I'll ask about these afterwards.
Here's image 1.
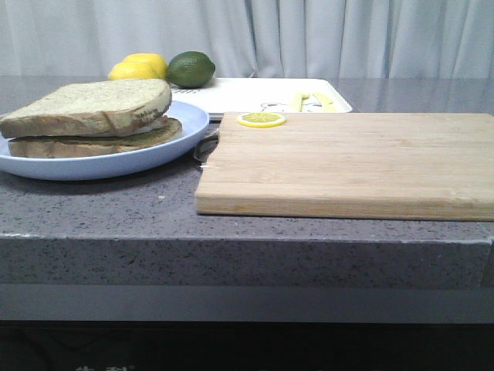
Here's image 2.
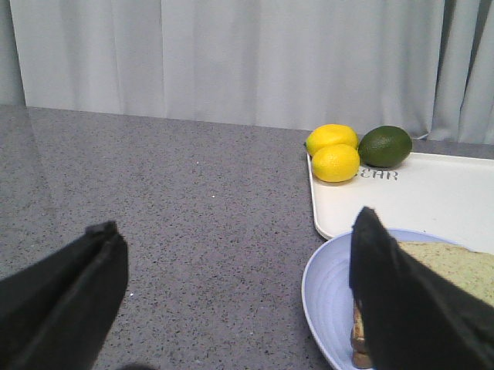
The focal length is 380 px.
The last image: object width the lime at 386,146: 8.0 cm
